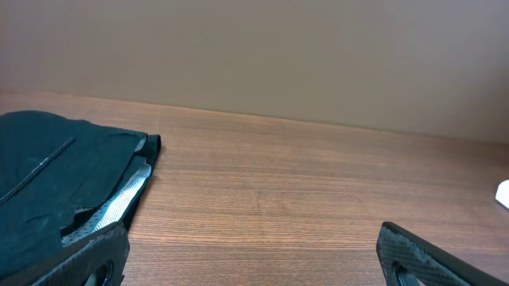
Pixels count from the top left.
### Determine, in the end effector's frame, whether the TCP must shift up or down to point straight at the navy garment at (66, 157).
down

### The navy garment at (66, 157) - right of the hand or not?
no

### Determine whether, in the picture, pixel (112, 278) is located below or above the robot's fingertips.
below

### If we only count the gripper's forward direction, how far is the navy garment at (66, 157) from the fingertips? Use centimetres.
21.6

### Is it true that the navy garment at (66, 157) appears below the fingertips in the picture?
no

